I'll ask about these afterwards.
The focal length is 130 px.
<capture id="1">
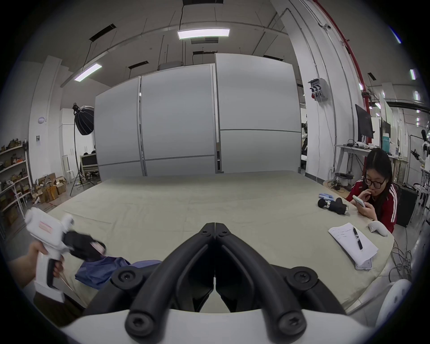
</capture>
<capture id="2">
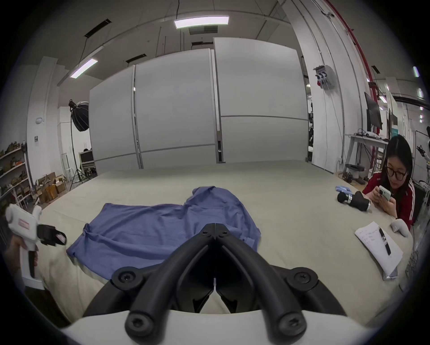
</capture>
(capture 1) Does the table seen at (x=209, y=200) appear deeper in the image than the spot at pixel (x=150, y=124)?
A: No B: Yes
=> A: No
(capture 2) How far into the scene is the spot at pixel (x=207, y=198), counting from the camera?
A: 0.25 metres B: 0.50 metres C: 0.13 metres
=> B: 0.50 metres
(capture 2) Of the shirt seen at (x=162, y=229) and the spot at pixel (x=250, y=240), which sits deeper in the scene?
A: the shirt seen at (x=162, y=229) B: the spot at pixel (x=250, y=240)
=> A: the shirt seen at (x=162, y=229)
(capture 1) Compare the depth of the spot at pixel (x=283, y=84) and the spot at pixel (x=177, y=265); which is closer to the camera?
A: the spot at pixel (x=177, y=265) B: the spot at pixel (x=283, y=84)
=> A: the spot at pixel (x=177, y=265)
